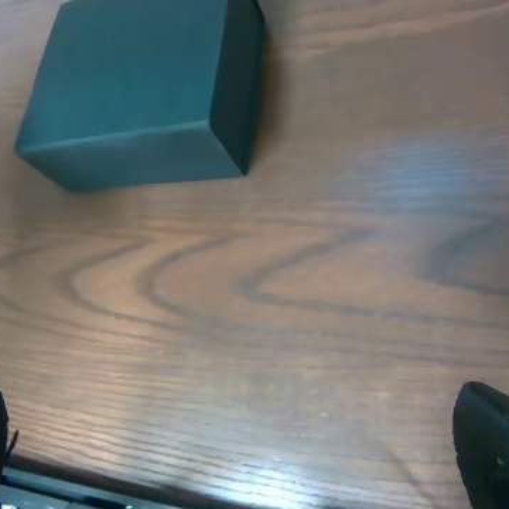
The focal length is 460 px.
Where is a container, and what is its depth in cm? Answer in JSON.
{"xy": [142, 92], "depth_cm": 37.6}
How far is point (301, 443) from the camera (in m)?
0.313
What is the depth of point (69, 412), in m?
0.396
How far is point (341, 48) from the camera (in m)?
0.415
